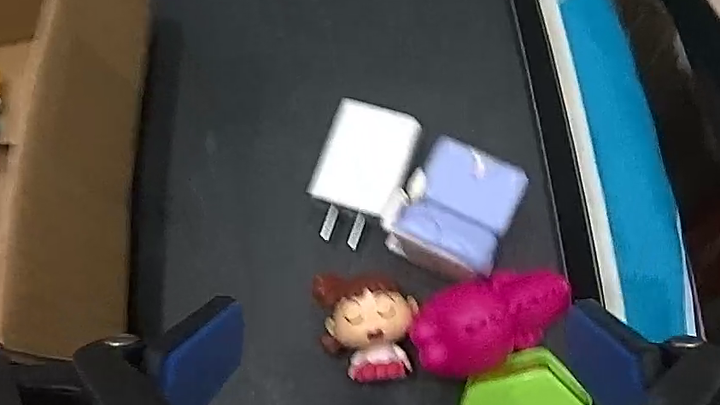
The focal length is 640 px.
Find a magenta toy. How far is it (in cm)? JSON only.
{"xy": [490, 318], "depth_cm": 23.2}
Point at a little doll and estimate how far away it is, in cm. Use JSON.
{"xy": [366, 326], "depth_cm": 24.0}
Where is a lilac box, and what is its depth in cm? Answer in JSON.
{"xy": [460, 207], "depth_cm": 24.5}
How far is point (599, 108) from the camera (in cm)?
30.0
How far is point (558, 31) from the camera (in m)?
0.295
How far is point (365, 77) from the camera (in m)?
0.315
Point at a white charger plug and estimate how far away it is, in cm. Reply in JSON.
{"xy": [364, 155], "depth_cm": 27.8}
